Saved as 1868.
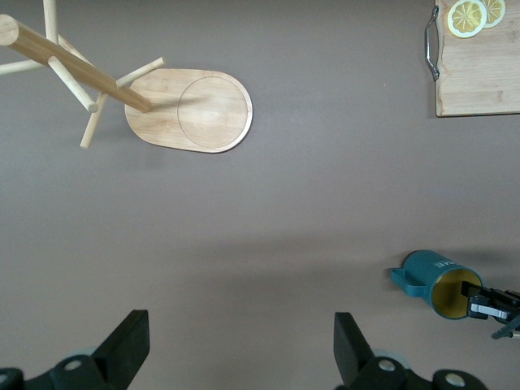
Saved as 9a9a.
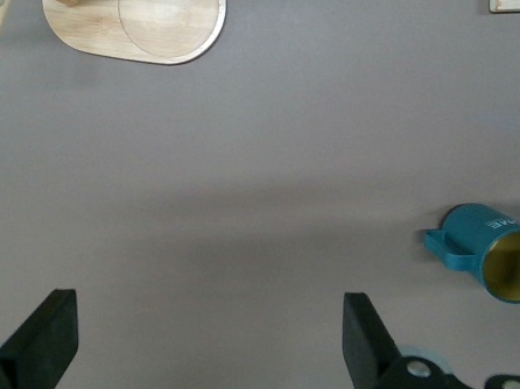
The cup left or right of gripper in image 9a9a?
Right
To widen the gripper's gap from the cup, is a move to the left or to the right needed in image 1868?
Left
